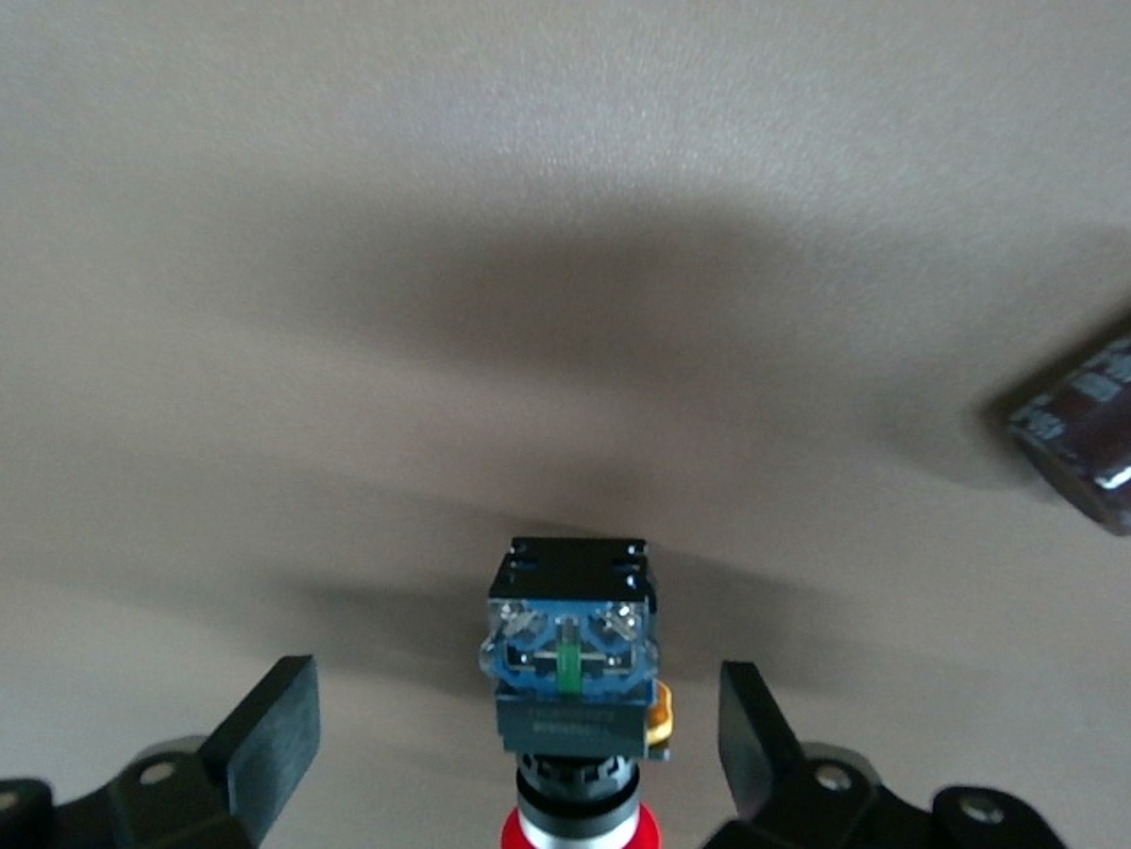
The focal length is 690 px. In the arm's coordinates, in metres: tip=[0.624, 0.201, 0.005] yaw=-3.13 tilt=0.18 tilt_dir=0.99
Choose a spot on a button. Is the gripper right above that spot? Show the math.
Button: pixel (569, 664)
Going straight down, the gripper lands at: (524, 676)
Gap right in the image ~ 0.013 m
Gap up in the image ~ 0.019 m
Image right, in the arm's axes = (cos(yaw), sin(yaw)) = (cos(-3.13), sin(-3.13)) = (-1.000, -0.012)
Image up, in the arm's axes = (-sin(yaw), cos(yaw)) = (0.012, -1.000)
Move = gap right * image right + gap up * image up = 0.013 * (-1.000, -0.012) + 0.019 * (0.012, -1.000) = (-0.013, -0.019) m
Goal = tip + move = (0.624, 0.201) + (-0.013, -0.019) = (0.611, 0.182) m
Length of the move = sqrt((-0.013)**2 + (-0.019)**2) = 0.023 m
Lined up (within 0.02 m)? 0.023 >= 0.02, so no
